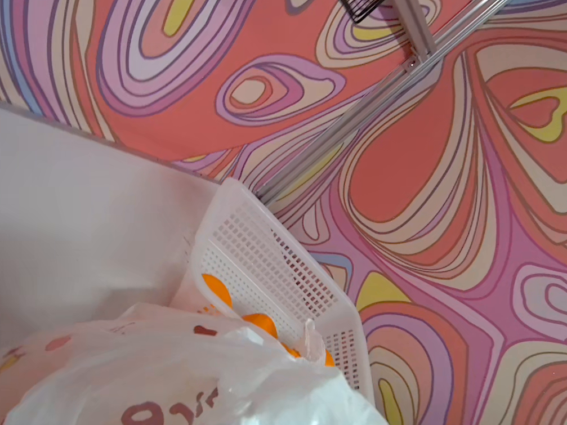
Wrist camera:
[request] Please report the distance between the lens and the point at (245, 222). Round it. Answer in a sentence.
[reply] I'd estimate 0.65 m.
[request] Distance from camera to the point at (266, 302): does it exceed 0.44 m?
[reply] yes
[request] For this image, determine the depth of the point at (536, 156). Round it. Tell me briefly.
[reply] Close to 0.71 m.
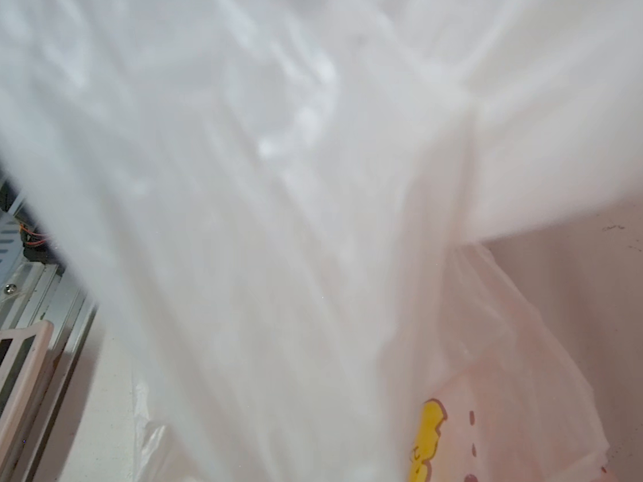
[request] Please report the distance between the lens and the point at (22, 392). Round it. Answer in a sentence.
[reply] I'd estimate 0.28 m.
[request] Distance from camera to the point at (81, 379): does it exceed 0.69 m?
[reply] no
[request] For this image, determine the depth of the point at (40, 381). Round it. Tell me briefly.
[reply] Close to 0.32 m.
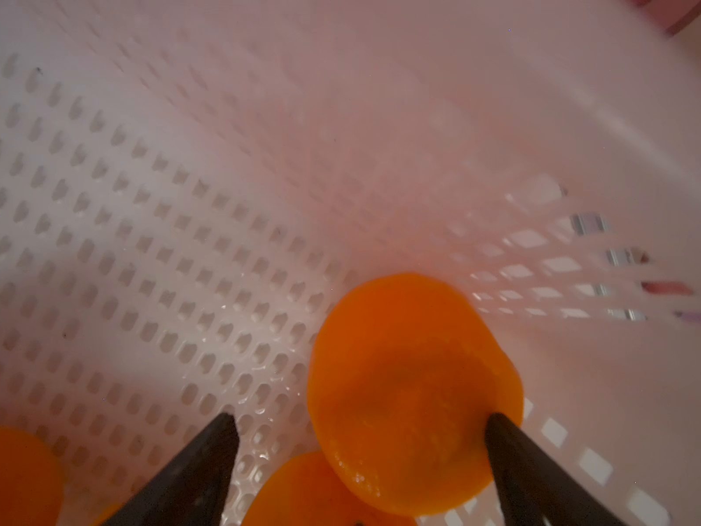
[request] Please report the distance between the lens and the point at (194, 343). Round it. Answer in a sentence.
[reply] I'd estimate 0.14 m.
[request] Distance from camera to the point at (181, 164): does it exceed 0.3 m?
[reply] no
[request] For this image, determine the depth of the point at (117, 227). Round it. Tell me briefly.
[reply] Close to 0.13 m.
